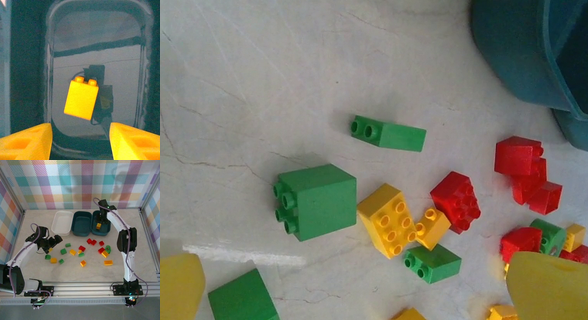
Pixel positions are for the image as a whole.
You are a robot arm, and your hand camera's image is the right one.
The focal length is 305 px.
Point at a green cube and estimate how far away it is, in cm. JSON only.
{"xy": [316, 200], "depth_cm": 17.1}
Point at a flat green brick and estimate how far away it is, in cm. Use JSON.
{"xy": [388, 132], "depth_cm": 18.6}
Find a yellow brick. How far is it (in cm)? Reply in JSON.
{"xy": [389, 219], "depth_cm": 22.2}
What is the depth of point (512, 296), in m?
0.091
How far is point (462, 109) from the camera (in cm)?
26.5
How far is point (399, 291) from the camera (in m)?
0.283
